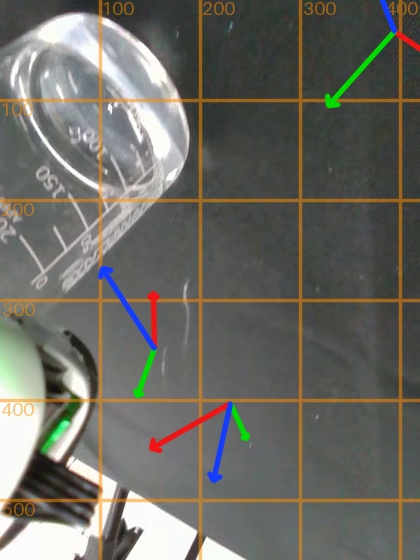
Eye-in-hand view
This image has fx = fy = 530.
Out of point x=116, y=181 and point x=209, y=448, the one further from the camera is point x=209, y=448.
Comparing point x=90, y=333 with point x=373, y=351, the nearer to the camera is point x=373, y=351.
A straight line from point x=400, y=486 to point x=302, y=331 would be 11 cm long.
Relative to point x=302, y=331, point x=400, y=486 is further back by 5 cm.
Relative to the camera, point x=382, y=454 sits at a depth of 26 cm.
